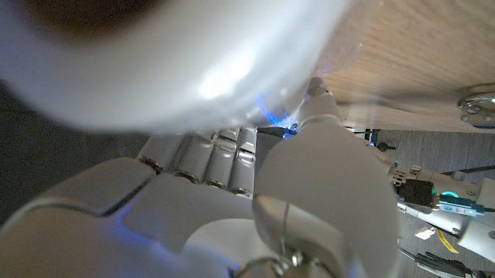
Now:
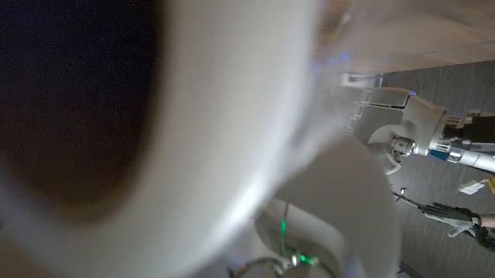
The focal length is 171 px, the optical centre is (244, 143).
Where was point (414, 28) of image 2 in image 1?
[381, 111]
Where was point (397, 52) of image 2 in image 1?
[374, 120]
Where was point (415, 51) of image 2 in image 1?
[389, 121]
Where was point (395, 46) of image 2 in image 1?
[371, 117]
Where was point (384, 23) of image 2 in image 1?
[356, 106]
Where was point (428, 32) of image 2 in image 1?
[395, 113]
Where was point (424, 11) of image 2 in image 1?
[385, 105]
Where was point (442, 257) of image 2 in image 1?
out of view
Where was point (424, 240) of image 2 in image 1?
out of view
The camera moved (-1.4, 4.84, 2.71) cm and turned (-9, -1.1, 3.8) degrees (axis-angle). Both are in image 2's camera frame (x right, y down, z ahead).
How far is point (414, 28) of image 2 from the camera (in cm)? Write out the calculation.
Match in image 1: (381, 111)
Lens distortion: small, but non-square pixels can throw off triangulation
Depth by eye ~ 27.6 cm
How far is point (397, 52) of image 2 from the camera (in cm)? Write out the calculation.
Match in image 1: (374, 120)
Lens distortion: small, but non-square pixels can throw off triangulation
Depth by eye ~ 40.1 cm
